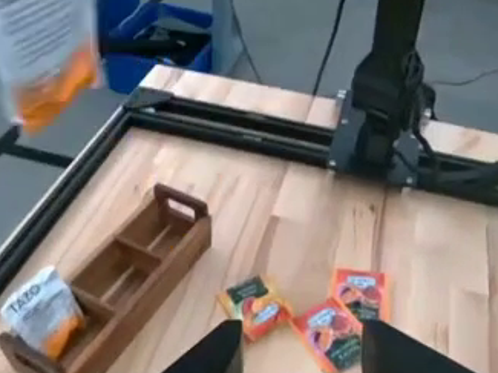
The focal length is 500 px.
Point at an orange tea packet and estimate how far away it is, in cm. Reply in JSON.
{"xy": [359, 287], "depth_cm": 57.1}
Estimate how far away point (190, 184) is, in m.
0.674
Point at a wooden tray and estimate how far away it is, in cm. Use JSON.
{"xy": [138, 264], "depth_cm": 55.0}
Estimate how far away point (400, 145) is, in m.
0.685
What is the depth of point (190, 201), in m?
0.558
